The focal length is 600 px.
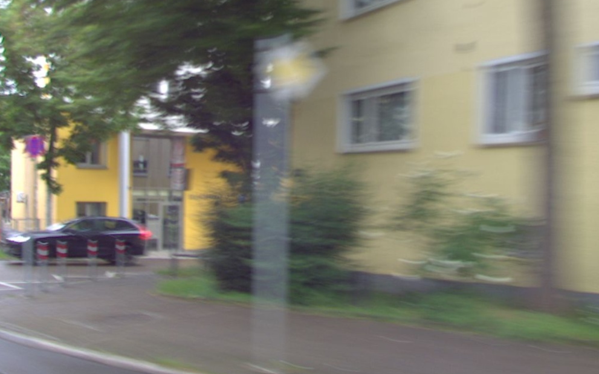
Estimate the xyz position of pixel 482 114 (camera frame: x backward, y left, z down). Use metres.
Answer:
(-10.33, -3.06, -1.17)

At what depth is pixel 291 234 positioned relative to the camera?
8.70 meters

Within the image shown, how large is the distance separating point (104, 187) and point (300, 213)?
887 inches

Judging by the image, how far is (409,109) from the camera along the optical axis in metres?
12.4

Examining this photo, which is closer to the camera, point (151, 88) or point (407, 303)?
point (407, 303)

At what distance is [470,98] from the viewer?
1052 centimetres

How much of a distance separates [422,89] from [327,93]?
2.99 metres

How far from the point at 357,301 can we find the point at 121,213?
19934 millimetres

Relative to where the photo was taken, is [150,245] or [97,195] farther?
[97,195]

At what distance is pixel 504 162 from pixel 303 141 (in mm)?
5886

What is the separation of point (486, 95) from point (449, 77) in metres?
0.92

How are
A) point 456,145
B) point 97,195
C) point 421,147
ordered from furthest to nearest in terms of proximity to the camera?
1. point 97,195
2. point 421,147
3. point 456,145

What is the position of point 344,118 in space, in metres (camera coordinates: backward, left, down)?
(-13.54, -0.98, -1.48)

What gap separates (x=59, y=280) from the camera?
53.3 ft

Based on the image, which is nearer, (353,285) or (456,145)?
(353,285)

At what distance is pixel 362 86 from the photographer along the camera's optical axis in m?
12.9

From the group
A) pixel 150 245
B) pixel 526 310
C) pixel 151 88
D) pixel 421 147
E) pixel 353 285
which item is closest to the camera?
pixel 526 310

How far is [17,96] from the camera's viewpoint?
24.5 meters

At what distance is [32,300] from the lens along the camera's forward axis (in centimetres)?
1140

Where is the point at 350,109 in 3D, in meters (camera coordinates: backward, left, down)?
(-13.52, -1.13, -1.68)

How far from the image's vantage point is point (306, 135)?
14.7m

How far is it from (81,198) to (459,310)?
24.5 m

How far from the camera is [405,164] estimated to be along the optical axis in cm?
1182
